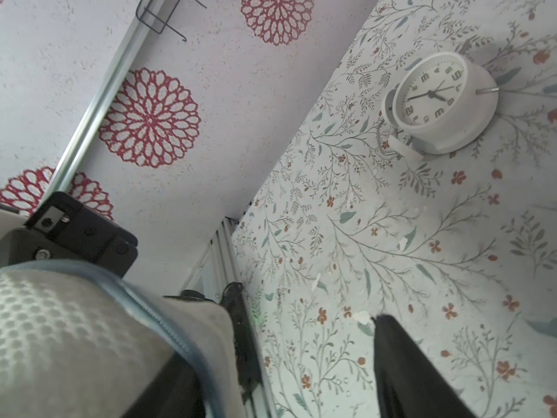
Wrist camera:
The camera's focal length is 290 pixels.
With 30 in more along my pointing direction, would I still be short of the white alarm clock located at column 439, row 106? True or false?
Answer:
False.
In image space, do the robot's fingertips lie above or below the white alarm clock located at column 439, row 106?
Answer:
The robot's fingertips appear below the white alarm clock located at column 439, row 106 in the image.
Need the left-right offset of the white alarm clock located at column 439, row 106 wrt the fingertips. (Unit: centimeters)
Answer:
16.8 cm to the right, approximately.
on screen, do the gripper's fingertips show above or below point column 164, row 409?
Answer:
In the frame, the gripper's fingertips are above point column 164, row 409.
